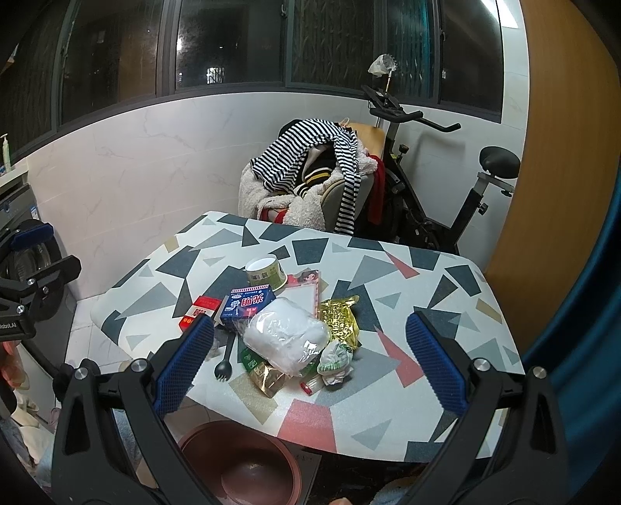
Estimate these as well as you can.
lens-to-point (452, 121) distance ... 1027 millimeters.
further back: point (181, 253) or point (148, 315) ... Point (181, 253).
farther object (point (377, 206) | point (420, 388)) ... Point (377, 206).
